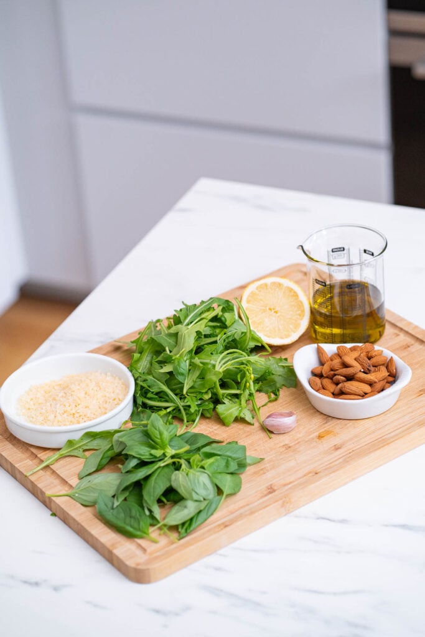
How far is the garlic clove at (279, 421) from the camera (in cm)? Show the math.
Edges: (262, 423), (296, 423)
True size ≈ 3.1 cm
Size in pixels = 296 - 262 = 34 px
Focal length ≈ 1490 px
Distance = focal length * true size / size in pixels = 1490 * 3.1 / 34 = 135.9 cm
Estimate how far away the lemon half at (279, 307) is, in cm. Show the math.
Edges: (275, 276), (275, 346)
True size ≈ 7.0 cm
Size in pixels = 346 - 276 = 70 px
Distance = focal length * true size / size in pixels = 1490 * 7.0 / 70 = 149.0 cm
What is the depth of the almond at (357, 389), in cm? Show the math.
Edges: (339, 386), (371, 390)
True size ≈ 3.0 cm
Size in pixels = sqrt((371 - 339)^2 + (390 - 386)^2) = 32 px
Distance = focal length * true size / size in pixels = 1490 * 3.0 / 32 = 139.7 cm
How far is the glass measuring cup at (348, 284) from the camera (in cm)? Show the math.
Edges: (343, 225), (343, 344)
True size ≈ 11.7 cm
Size in pixels = 344 - 225 = 119 px
Distance = focal length * true size / size in pixels = 1490 * 11.7 / 119 = 146.5 cm
